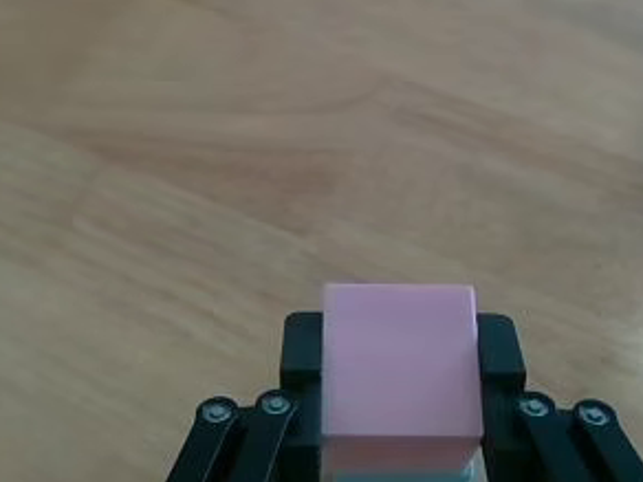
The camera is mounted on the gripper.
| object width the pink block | 2.8cm |
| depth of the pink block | 15.6cm |
